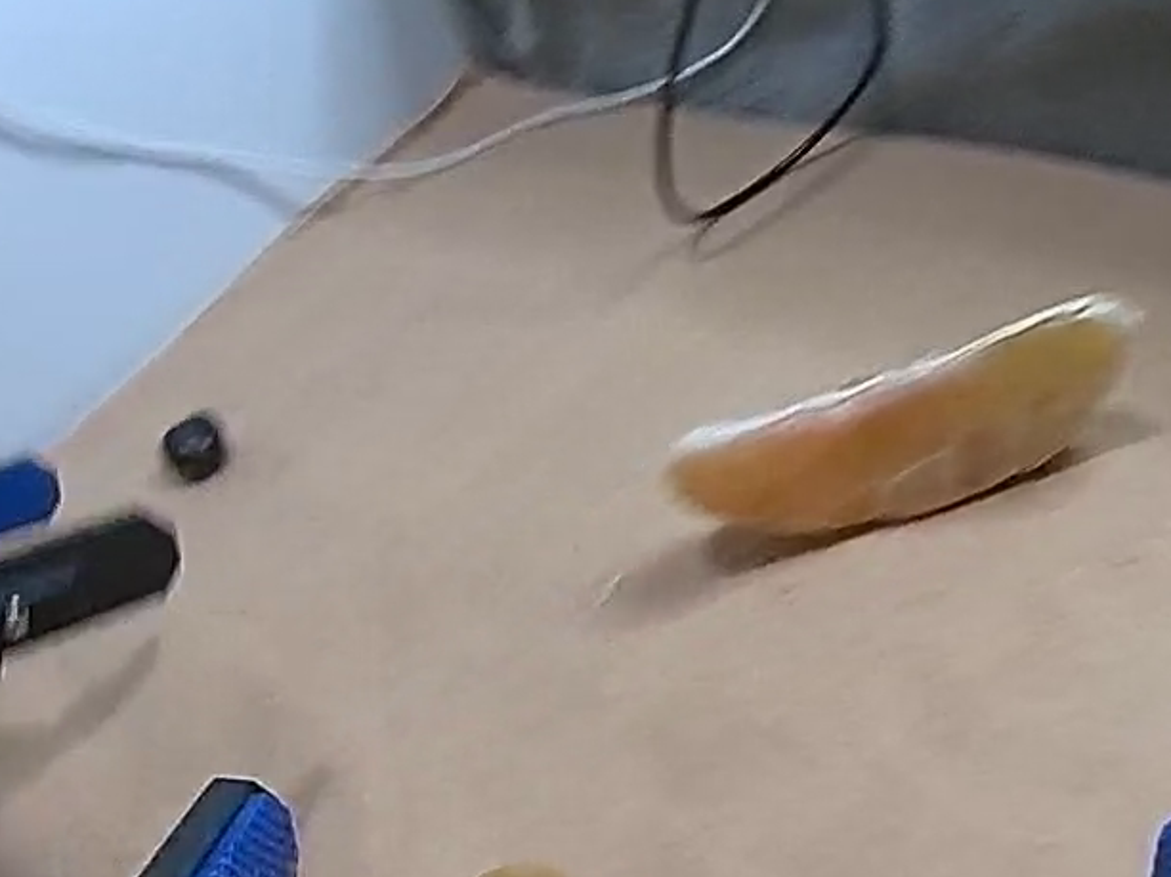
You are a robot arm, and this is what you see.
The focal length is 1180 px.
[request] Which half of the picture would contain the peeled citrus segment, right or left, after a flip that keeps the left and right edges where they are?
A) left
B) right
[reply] B
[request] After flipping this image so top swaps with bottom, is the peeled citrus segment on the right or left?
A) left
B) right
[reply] B
